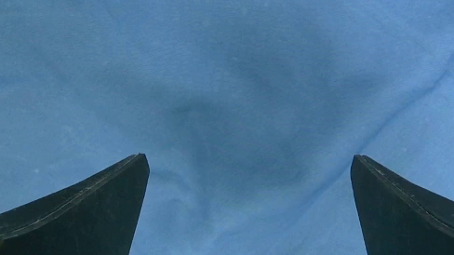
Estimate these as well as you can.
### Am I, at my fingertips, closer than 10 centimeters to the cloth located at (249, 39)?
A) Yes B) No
A

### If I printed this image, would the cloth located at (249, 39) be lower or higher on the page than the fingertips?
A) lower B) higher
B

